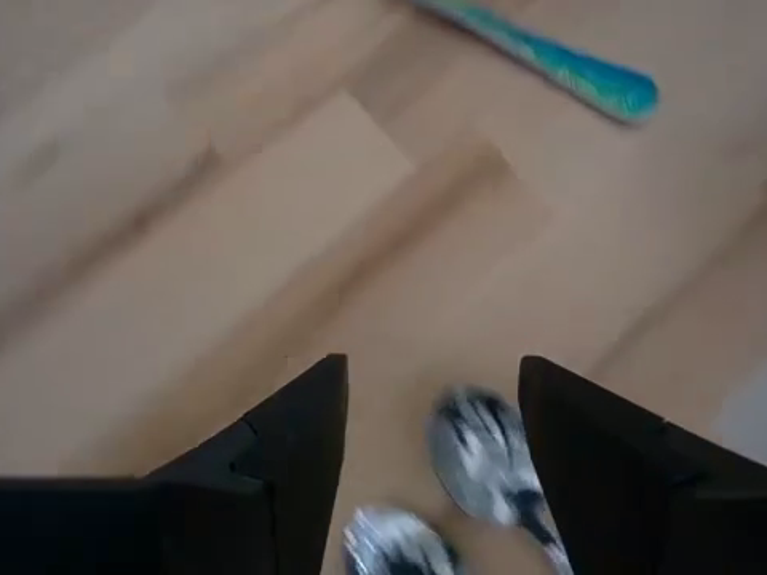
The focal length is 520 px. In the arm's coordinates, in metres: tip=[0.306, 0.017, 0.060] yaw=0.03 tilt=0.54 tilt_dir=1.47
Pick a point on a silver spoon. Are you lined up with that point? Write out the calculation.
Silver spoon: pixel (395, 545)
Going straight down, the gripper lands at: (409, 384)
Gap right in the image ≈ -0.005 m
Gap up in the image ≈ -0.052 m
Image right, in the arm's axes = (cos(yaw), sin(yaw)) = (cos(0.03), sin(0.03)) = (1.000, 0.030)
Image up, in the arm's axes = (-sin(yaw), cos(yaw)) = (-0.030, 1.000)
Move = gap right * image right + gap up * image up = -0.005 * (1.000, 0.030) + (-0.052) * (-0.030, 1.000) = (-0.003, -0.052) m
Target = tip + move = (0.306, 0.017) + (-0.003, -0.052) = (0.303, -0.035) m
Length of the move = sqrt((-0.003)^2 + (-0.052)^2) = 0.052 m
Lined up (within 0.02 m)? 0.052 >= 0.02, so no
